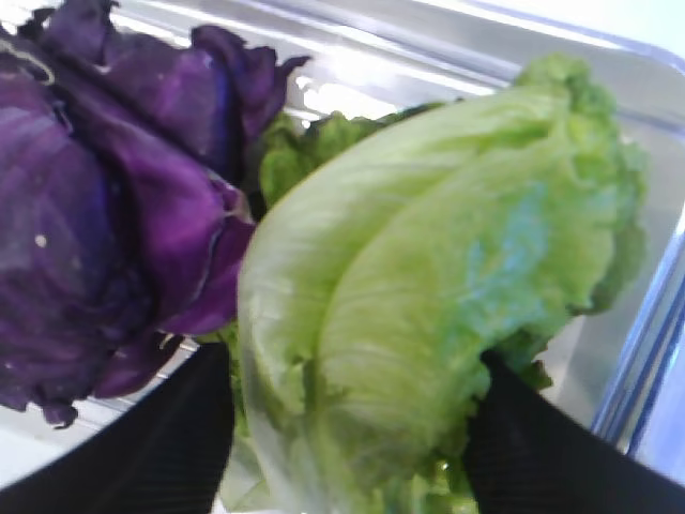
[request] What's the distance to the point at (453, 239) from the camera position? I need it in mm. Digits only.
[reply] 83
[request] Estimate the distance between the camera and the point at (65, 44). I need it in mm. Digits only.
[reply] 124
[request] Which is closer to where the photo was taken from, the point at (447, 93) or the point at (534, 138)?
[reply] point at (534, 138)
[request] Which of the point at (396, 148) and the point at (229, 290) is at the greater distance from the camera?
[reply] point at (229, 290)
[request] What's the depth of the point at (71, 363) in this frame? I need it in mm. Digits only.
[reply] 128
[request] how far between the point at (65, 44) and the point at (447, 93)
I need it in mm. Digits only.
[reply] 96
